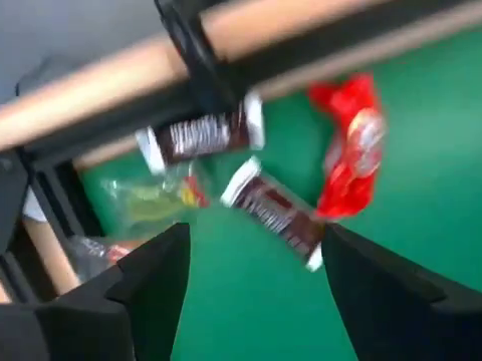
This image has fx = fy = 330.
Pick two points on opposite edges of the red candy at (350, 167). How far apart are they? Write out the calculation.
Physical size: about 7.3 cm
Edges: (344, 82), (354, 214)
Size in pixels = sqrt((354 - 344)^2 + (214 - 82)^2) = 132 px
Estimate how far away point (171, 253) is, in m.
0.081
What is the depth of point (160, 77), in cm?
17.3
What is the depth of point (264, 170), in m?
0.196
